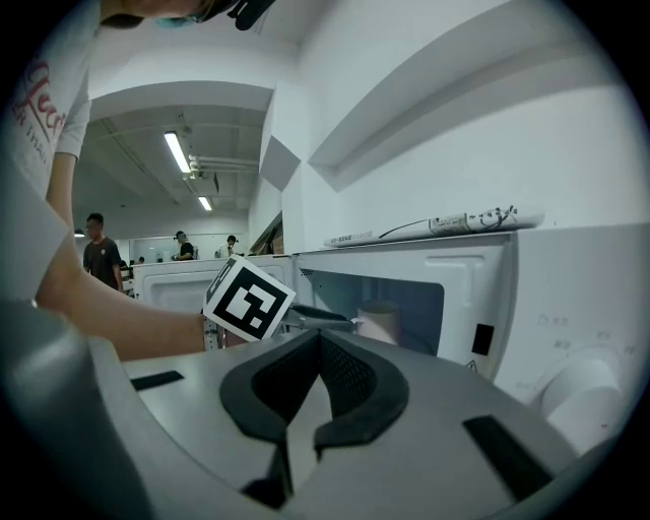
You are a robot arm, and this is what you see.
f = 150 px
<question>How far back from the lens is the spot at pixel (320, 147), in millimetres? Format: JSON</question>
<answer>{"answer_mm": 603}</answer>
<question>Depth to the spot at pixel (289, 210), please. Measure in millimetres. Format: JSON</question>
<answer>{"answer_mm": 892}</answer>
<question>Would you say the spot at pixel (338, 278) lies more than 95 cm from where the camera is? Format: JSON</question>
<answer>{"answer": false}</answer>
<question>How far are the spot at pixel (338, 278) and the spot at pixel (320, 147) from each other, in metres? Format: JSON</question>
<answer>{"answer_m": 0.581}</answer>
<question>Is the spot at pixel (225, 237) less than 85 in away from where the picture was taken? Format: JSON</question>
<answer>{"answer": false}</answer>
